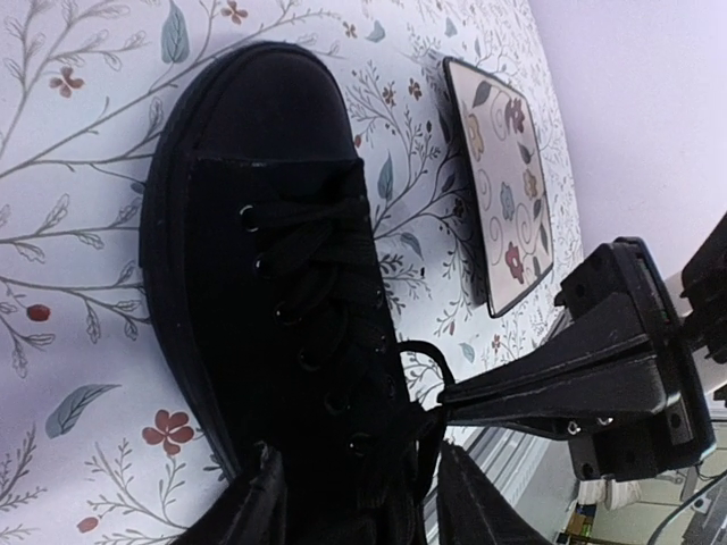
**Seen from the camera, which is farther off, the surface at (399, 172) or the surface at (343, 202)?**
the surface at (399, 172)

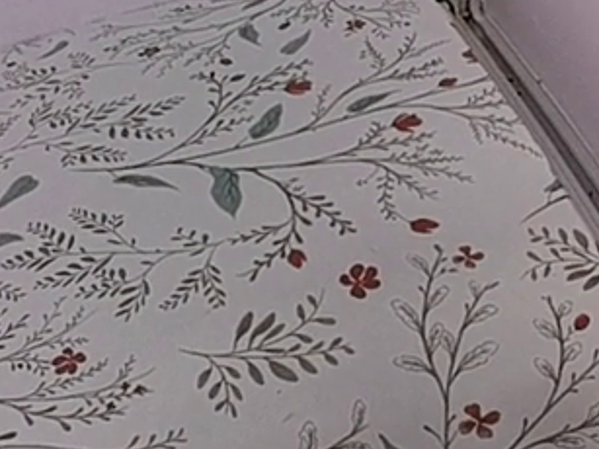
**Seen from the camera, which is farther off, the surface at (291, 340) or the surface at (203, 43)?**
the surface at (203, 43)

